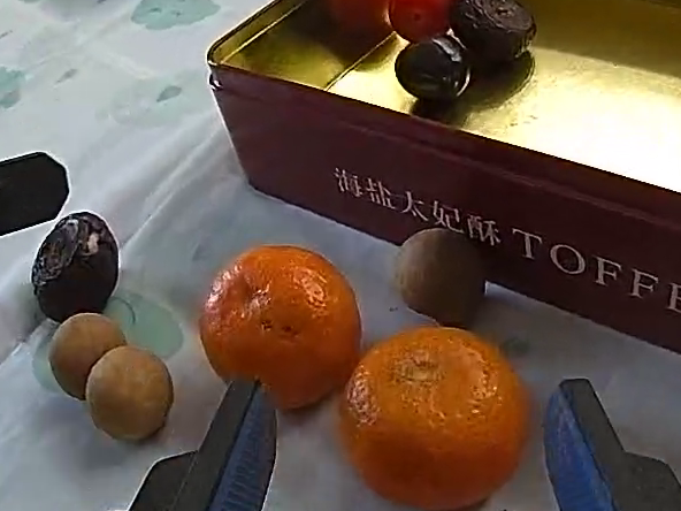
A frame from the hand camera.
If you stuck a marker halfway between the dark wrinkled fruit at column 74, row 271 and the orange at column 431, row 411, which side of the marker would the dark wrinkled fruit at column 74, row 271 be on, right or left? -> left
Which side should I shove the dark wrinkled fruit at column 74, row 271 from, left or right, so it slides out of the frame across the closer side edge? -> right
Suppose we store range-from-camera for the dark wrinkled fruit at column 74, row 271 and the orange at column 431, row 411. Which gets the minimum of the two ranges, the orange at column 431, row 411 or the dark wrinkled fruit at column 74, row 271? -> the orange
In the horizontal range covered by the orange at column 431, row 411 and the small brown fruit at column 131, row 386, is the small brown fruit at column 131, row 386 at the left or right end? -> left
Moving straight from the camera at a steady speed, which of the orange at column 431, row 411 or the dark wrinkled fruit at column 74, row 271 would be reached sooner? -> the orange
